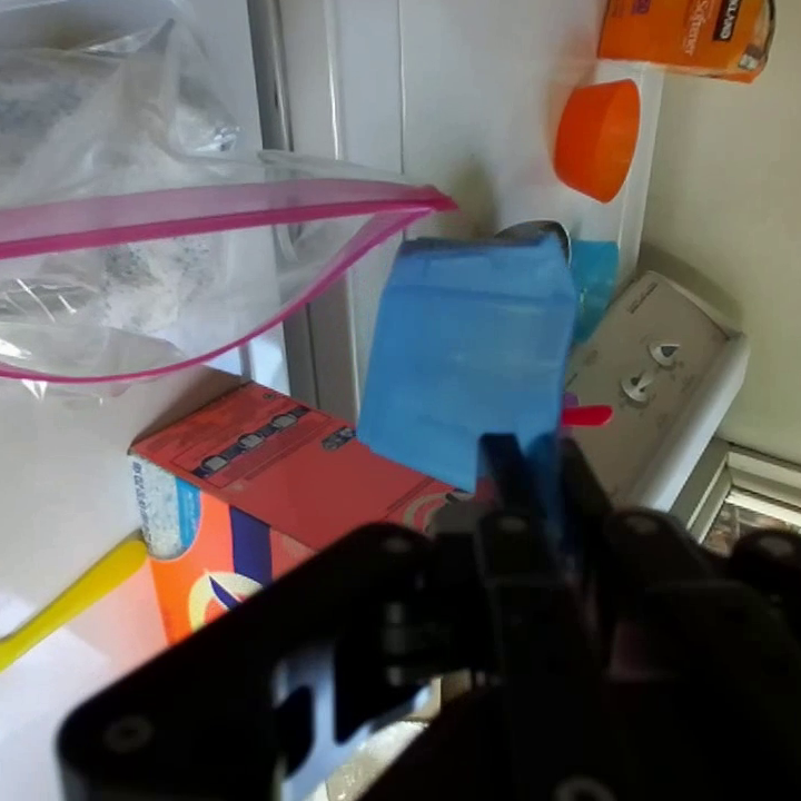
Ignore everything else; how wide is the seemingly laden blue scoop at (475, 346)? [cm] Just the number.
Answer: 4.5
